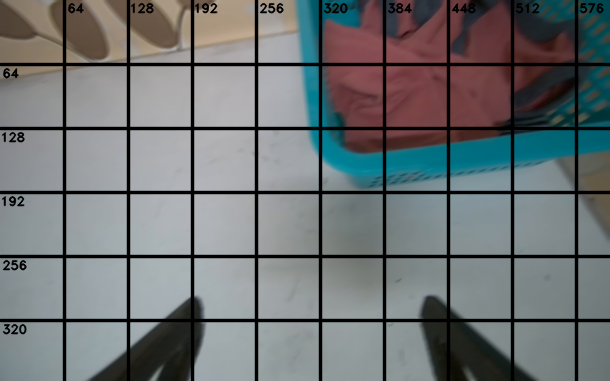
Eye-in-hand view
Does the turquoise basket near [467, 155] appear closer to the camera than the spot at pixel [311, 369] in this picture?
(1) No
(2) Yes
2
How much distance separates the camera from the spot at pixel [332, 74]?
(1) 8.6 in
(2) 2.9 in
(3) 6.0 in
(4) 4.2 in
1
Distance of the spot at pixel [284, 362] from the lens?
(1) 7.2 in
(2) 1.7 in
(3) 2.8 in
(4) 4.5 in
1
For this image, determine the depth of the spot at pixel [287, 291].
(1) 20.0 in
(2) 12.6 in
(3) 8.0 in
3
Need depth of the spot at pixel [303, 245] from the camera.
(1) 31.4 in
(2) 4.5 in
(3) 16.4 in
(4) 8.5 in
4
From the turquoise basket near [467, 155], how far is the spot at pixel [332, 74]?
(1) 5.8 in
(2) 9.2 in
1
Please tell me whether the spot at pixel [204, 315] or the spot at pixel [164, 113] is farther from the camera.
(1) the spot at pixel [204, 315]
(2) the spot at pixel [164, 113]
2
